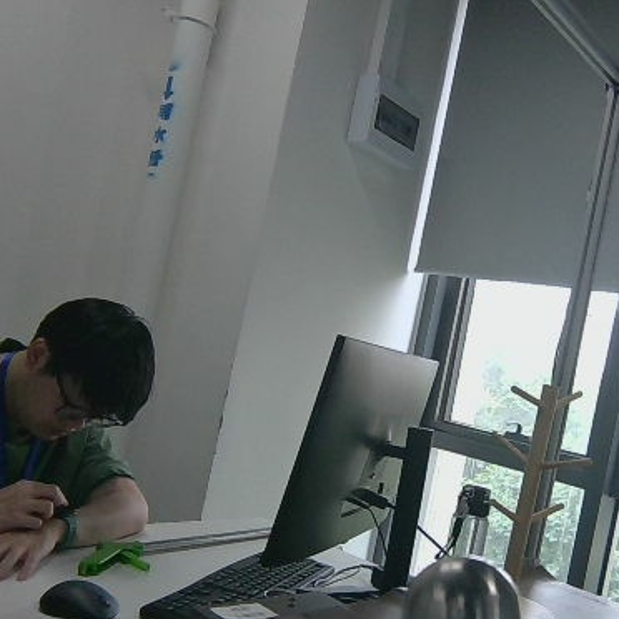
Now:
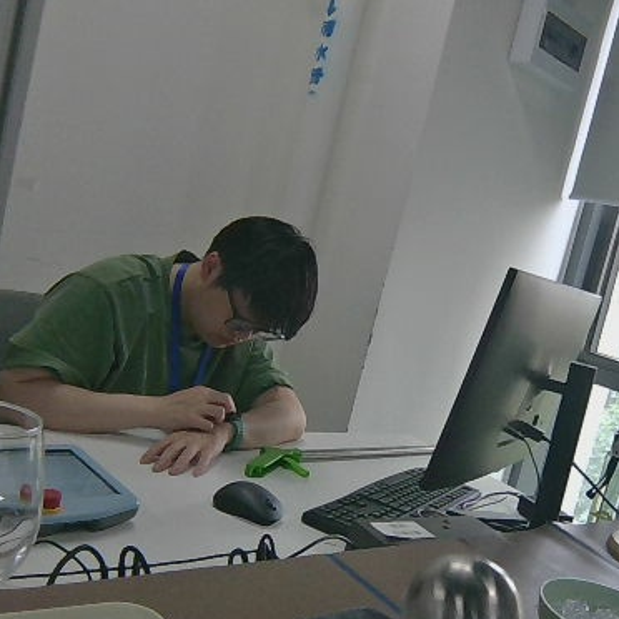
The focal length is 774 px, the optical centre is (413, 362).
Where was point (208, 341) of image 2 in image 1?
[38, 434]
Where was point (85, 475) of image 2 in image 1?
out of view
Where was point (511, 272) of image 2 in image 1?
[339, 339]
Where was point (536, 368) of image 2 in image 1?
[375, 434]
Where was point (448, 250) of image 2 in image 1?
[297, 326]
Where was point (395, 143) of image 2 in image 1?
[237, 224]
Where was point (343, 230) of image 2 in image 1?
[189, 311]
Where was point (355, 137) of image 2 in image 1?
[196, 219]
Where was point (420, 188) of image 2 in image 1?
[264, 267]
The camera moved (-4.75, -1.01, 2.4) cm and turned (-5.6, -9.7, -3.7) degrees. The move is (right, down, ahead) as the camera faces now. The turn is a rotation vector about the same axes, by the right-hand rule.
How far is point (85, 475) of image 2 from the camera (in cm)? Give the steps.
Match in image 1: out of view, so can't triangulate
Depth ~ 108.3 cm
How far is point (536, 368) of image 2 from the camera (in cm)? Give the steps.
Match in image 1: (375, 434)
Lens distortion: small
With the camera's turn undone = (375, 434) rotated by (5.6, 9.7, 3.7) degrees = (504, 360)
Parallax in x = 504 - 536 = -32 px
Pixels from centre = 504 - 413 = 91 px
Depth = (focal length * move right - pixels from centre * move ahead) / parallax = (774 * (-4.75) - 91 * 2.4) / (-32) = (-3676.5 - 218.4) / (-32) = -3894.9 / (-32) = 121.7 cm
